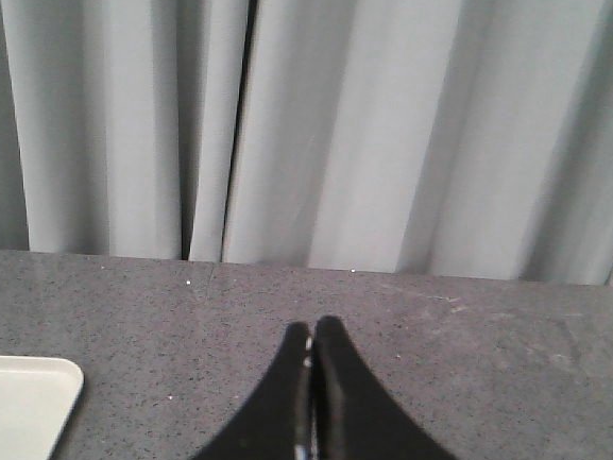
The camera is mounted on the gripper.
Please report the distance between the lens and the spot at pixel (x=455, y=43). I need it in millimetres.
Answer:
About 572mm.
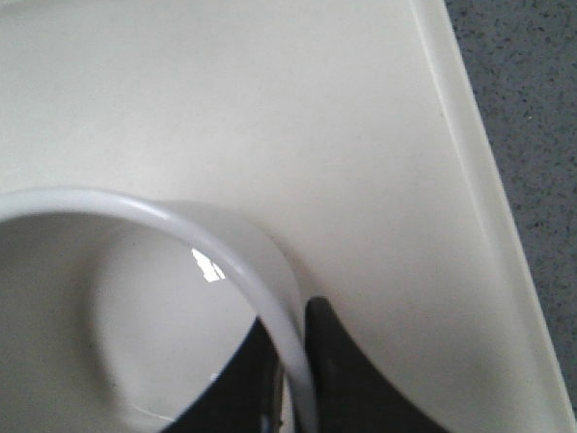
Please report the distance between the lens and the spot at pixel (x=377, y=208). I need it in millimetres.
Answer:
About 209mm.
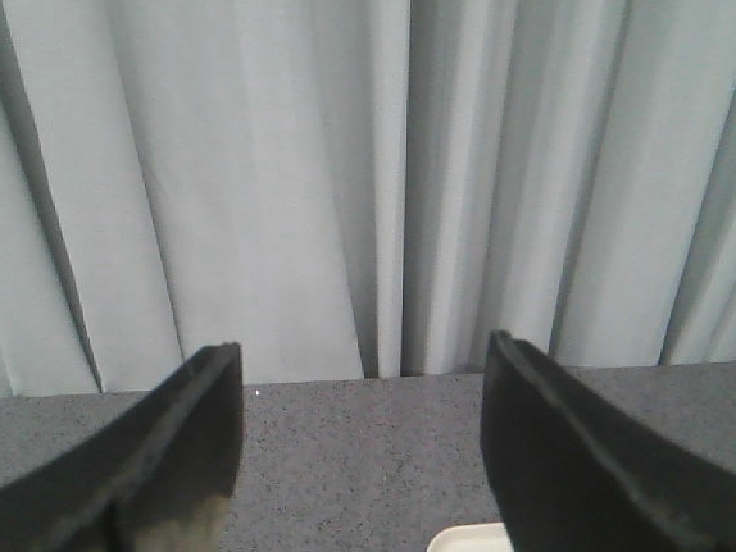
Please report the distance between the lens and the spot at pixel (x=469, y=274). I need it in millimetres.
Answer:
About 704mm.
